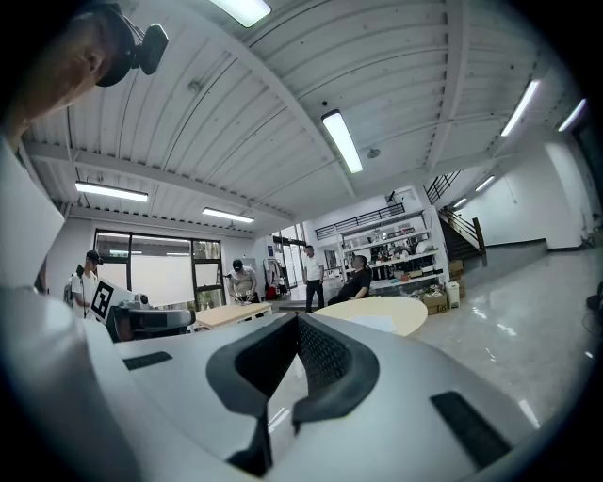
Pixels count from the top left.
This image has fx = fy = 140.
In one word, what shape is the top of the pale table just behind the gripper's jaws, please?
Round
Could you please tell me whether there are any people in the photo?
Yes, there are several people in the photo.
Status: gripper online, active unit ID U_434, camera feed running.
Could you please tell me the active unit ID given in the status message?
The active unit ID is U_434.
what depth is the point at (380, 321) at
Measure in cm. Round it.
80
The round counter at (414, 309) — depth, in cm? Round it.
81
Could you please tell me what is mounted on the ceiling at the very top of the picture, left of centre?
A ceiling light
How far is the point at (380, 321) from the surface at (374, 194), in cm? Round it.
312
